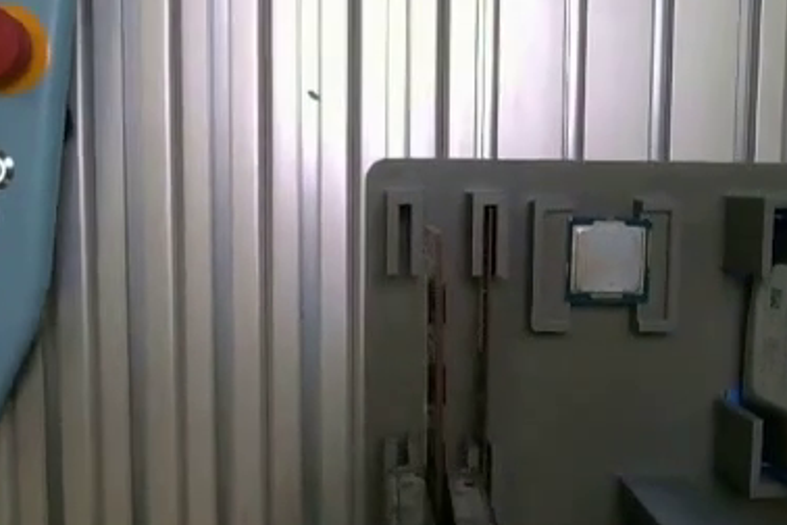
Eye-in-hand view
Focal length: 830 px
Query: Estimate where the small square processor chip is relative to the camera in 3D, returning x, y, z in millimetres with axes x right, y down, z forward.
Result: [102, -2, 354]
